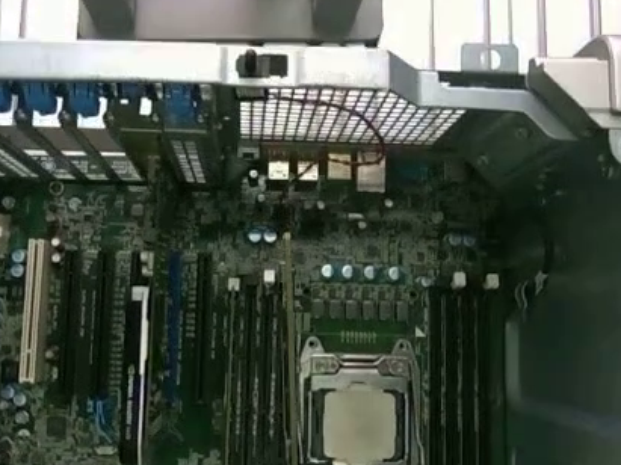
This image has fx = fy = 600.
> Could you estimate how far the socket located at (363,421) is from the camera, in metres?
around 0.356 metres
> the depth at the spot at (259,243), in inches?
around 14.7 inches
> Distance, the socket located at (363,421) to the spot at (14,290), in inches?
around 8.9 inches
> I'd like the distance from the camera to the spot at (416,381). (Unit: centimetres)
around 36.8 centimetres
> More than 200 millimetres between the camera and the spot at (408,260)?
yes
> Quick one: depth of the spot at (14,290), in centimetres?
around 34.9 centimetres
